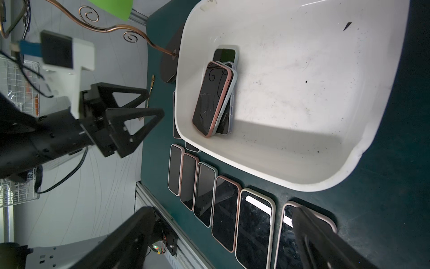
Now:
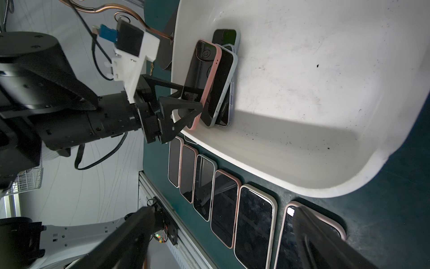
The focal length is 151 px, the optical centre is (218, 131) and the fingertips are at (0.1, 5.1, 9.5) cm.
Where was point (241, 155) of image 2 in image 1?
[242, 159]
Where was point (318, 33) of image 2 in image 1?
[305, 54]
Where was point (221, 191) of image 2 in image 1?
[222, 197]
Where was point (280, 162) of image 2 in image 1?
[277, 164]
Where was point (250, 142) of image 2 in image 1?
[249, 148]
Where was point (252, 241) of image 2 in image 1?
[252, 243]
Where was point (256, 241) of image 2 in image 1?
[256, 242]
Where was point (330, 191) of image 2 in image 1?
[319, 185]
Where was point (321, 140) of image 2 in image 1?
[312, 145]
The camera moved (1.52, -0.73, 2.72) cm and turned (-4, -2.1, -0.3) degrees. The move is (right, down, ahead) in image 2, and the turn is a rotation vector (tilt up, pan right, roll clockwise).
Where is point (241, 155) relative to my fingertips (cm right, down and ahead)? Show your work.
In image 1: (242, 159)
Lens distortion: small
Corrected for the turn = (242, 159) rotated by (4, 2.1, 0.3) degrees = (247, 149)
Parallax in x = 247 - 241 = 6 px, too small to triangulate
Estimated depth ≈ 22.9 cm
Right of the camera ≈ 3.4 cm
Down from the camera ≈ 3.4 cm
Offset = (right, down, depth) - fingertips = (3.4, 3.4, 22.9) - (0.1, 5.1, 9.5) = (3.3, -1.7, 13.4) cm
Between the fingers? no
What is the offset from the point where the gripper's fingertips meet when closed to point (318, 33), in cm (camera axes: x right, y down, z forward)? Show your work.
In image 1: (305, 54)
Lens distortion: small
Corrected for the turn = (305, 54) rotated by (4, 2.1, 0.3) degrees = (317, 39)
Parallax in y = 39 - 33 = 6 px, too small to triangulate
Estimated depth ≈ 20.9 cm
Right of the camera ≈ 13.7 cm
Down from the camera ≈ -12.7 cm
Offset = (right, down, depth) - fingertips = (13.7, -12.7, 20.9) - (0.1, 5.1, 9.5) = (13.6, -17.8, 11.4) cm
Between the fingers? no
